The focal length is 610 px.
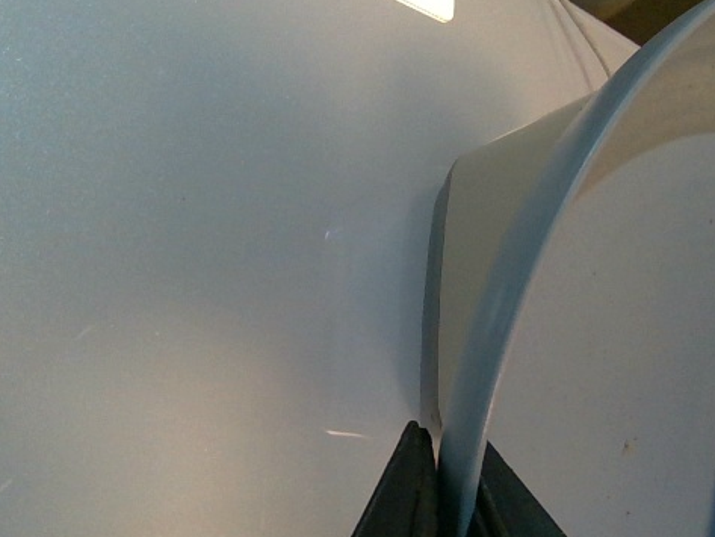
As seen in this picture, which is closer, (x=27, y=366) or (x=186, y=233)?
(x=27, y=366)

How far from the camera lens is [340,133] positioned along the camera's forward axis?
0.441 metres

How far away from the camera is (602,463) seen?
12.8cm

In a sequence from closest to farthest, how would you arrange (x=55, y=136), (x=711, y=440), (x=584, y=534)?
(x=584, y=534) → (x=711, y=440) → (x=55, y=136)

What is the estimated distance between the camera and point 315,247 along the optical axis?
41.7 cm

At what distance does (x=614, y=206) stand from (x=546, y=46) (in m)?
0.457

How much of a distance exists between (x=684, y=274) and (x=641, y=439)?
0.040 meters

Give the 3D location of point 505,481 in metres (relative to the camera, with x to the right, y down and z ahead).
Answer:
(0.021, 0.030, 0.081)

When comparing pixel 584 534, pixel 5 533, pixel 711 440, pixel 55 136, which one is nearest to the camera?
pixel 584 534

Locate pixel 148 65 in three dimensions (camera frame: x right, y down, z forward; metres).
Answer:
(-0.128, -0.124, 0.387)

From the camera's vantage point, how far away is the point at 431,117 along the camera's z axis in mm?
472

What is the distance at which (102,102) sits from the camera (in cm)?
36.8

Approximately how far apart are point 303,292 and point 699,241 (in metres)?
0.291

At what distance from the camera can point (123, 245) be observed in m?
0.358

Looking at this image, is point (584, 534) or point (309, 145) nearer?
point (584, 534)

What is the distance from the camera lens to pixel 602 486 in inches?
5.05

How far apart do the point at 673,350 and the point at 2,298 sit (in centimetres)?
31.4

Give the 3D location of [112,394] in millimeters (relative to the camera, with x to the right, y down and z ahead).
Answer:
(-136, 70, 337)

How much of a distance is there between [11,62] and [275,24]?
0.169 m

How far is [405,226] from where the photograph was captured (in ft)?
1.469

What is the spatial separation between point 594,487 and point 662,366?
0.034m

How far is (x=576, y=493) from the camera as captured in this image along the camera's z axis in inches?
4.88
